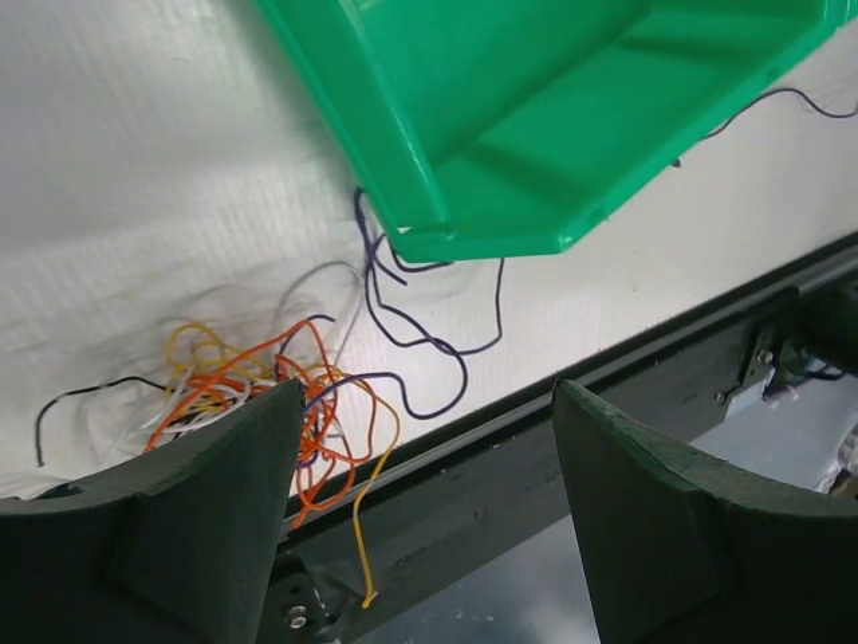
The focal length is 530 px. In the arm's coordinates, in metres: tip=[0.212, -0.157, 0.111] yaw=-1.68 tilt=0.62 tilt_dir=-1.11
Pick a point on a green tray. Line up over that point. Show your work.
Green tray: pixel (499, 124)
Where the gripper would land: (298, 270)
Error right in the image ≈ 0.096 m
Error up in the image ≈ 0.052 m
Image right, in the arm's axes = (cos(yaw), sin(yaw)) = (cos(-1.68), sin(-1.68)) = (-0.109, -0.994)
Image up, in the arm's axes = (-sin(yaw), cos(yaw)) = (0.994, -0.109)
Move = error right × image right + error up × image up = 0.096 × (-0.109, -0.994) + 0.052 × (0.994, -0.109) = (0.041, -0.101) m
Target = tip + move = (0.212, -0.157) + (0.041, -0.101) = (0.253, -0.258) m
Length of the move = √(0.041² + (-0.101)²) = 0.109 m
Lined up already (within 0.02 m)? 0.109 ≥ 0.02, so no
